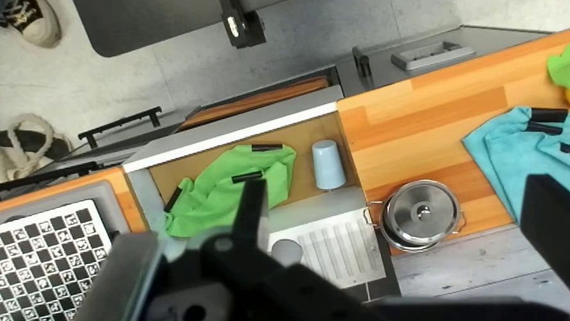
**What's the z-distance of the spot at [90, 168] from the camera?**
Around 838 millimeters

**Pick the farther one: the spot at [94, 299] or the knob seen at [424, 211].**
The knob seen at [424, 211]

**Estimate how far from the lens the spot at [137, 33] is.**
Around 542 millimeters

**What is the depth value of the spot at [187, 168]?**
Around 839 millimeters

**In this picture, how far from the camera is the spot at [11, 2]?**
Around 1238 millimeters

**From the camera's point of view, is the spot at [249, 230] or the spot at [373, 31] farther away?**
The spot at [373, 31]

**If you measured straight from the knob seen at [424, 211] to the spot at [137, 33] with a ruler, what would you get?**
Around 430 millimeters

